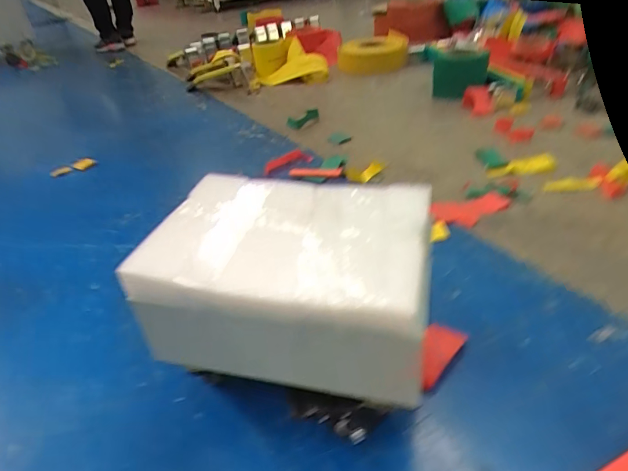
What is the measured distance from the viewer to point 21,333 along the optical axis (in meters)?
0.740

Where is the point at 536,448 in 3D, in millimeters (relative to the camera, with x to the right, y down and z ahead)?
(252, 241, 479)

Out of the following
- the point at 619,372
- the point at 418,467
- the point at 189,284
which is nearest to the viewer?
the point at 189,284

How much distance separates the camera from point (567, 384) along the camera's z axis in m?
0.540

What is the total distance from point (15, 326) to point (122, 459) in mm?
403

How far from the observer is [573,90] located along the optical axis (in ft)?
4.532

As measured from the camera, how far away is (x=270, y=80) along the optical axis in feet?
6.402

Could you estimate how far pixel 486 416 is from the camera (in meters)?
0.517

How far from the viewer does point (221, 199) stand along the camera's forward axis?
54.5 centimetres

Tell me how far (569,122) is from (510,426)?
3.354ft

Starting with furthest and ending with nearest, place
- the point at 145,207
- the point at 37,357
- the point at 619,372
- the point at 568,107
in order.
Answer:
the point at 568,107, the point at 145,207, the point at 37,357, the point at 619,372

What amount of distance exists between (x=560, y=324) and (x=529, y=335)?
0.057 metres

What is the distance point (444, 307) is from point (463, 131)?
30.22 inches

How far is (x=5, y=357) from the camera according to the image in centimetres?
69.9

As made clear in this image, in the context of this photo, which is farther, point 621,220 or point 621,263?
point 621,220

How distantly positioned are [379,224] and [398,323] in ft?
0.414

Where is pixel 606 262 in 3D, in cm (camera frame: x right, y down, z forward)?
(49.3, 4.5, 71.4)

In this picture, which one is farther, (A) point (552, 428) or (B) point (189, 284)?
(A) point (552, 428)

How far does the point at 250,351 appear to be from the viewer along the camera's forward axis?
0.449 meters

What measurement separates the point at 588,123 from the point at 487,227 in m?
0.631

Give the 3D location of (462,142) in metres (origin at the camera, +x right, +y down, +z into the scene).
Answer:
(0.420, -0.261, 1.198)

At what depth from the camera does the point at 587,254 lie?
28.75 inches

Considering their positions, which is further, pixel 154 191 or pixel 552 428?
pixel 154 191
